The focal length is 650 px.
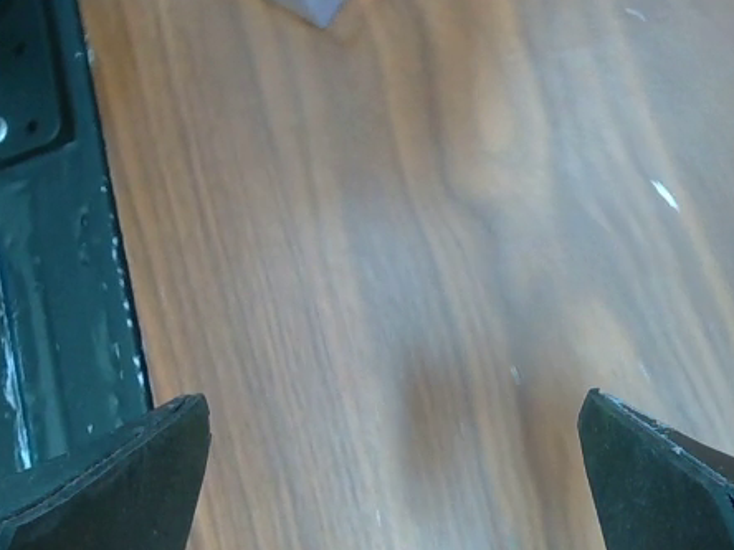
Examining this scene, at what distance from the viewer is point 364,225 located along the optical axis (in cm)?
27.3

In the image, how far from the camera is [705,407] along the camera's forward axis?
8.88 inches

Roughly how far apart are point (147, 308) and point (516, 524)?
18.3 cm

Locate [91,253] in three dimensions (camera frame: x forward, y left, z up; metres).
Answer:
(0.304, 0.126, 0.009)

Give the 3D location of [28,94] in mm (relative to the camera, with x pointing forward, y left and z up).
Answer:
(319, 159, 84)

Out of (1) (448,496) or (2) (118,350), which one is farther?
(2) (118,350)

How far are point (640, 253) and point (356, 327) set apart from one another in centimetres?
11.4

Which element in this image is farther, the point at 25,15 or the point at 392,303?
the point at 25,15

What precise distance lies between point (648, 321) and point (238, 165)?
183 millimetres

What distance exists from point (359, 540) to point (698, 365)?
0.146m

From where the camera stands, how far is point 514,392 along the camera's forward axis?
0.245m

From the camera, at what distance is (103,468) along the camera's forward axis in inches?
3.89

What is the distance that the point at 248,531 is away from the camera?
265 mm

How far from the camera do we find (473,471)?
9.61 inches

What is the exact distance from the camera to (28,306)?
30.6cm

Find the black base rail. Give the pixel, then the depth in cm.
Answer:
[5, 170], 32.2 cm

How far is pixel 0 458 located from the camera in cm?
29.5
